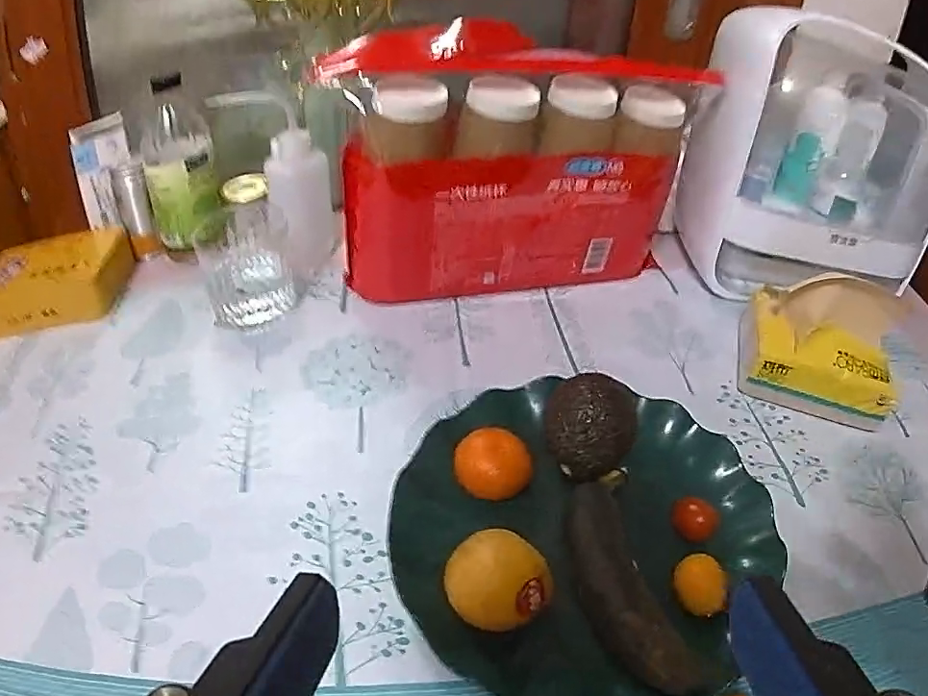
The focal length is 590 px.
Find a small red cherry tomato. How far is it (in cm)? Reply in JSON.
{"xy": [693, 515], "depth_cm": 35.5}
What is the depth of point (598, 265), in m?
0.54
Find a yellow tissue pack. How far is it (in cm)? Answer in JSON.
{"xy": [811, 342], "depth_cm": 43.9}
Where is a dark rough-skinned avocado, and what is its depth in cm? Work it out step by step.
Location: (591, 411)
Endpoints: (589, 373), (589, 480)
Size in pixels = 480 - 373 = 107 px
True size ≈ 6.7 cm
Depth = focal length · true size / size in pixels = 590 · 6.7 / 107 = 36.9 cm
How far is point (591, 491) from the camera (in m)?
0.35
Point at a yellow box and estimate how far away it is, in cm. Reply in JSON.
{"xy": [52, 281], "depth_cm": 41.8}
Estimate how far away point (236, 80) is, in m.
0.50
